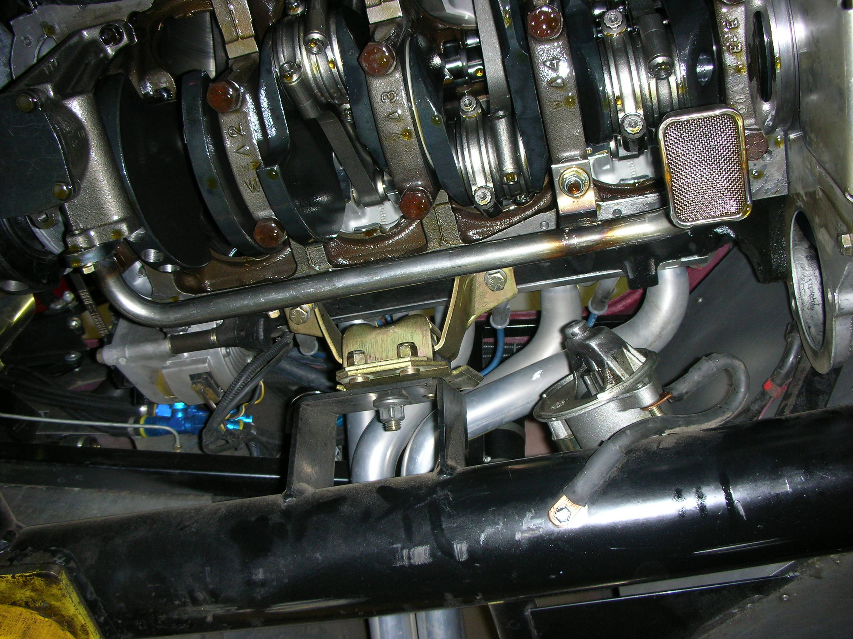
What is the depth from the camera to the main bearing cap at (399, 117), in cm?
60.5
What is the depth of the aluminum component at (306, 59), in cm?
62.2
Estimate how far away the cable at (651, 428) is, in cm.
64.5
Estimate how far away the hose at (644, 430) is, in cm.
64.5
